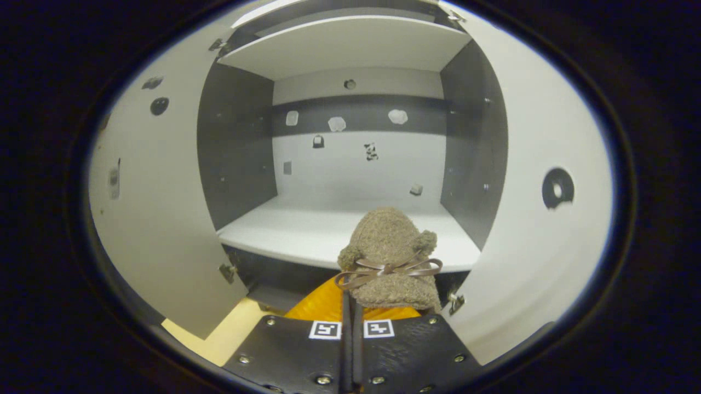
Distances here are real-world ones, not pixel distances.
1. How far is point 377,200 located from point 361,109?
Roughly 11.3 in in a straight line.
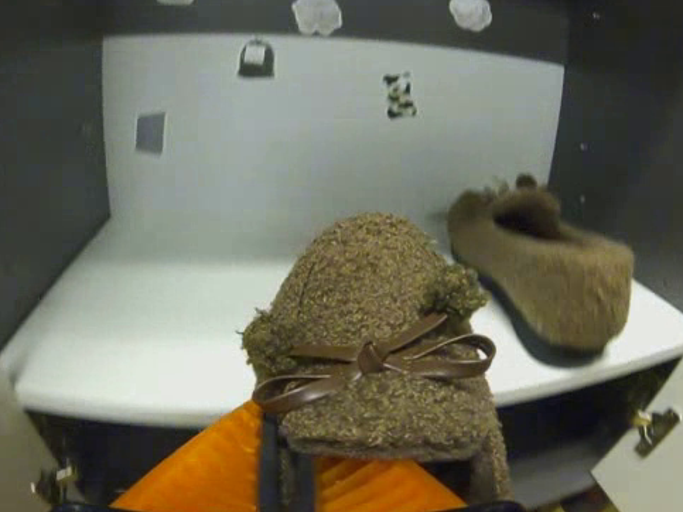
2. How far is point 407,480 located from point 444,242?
Roughly 14.5 in in a straight line.
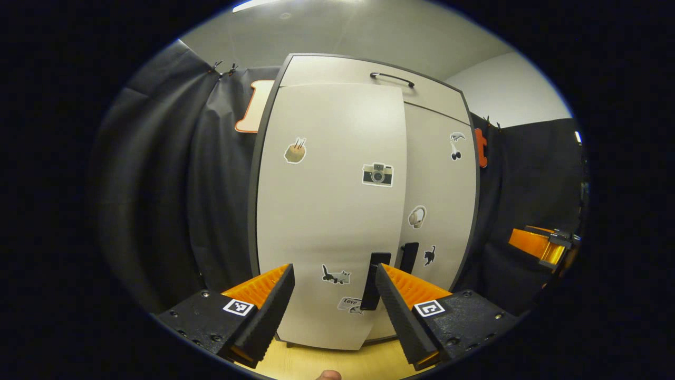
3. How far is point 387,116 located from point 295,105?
Roughly 6.3 in in a straight line.
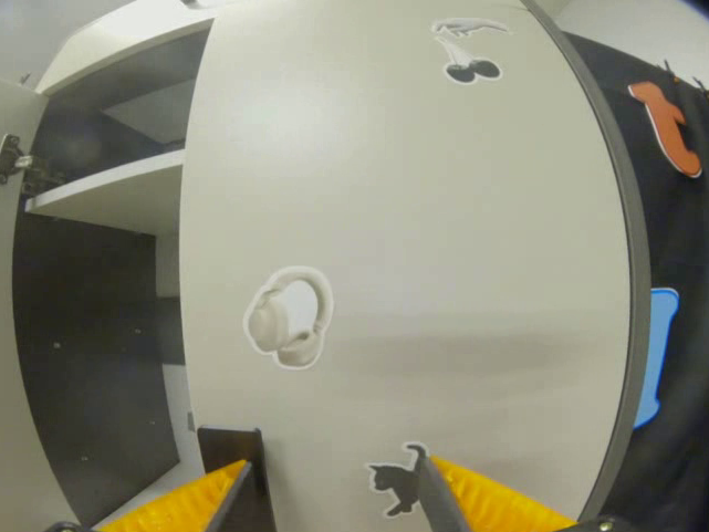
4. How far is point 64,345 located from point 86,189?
Roughly 8.1 in in a straight line.
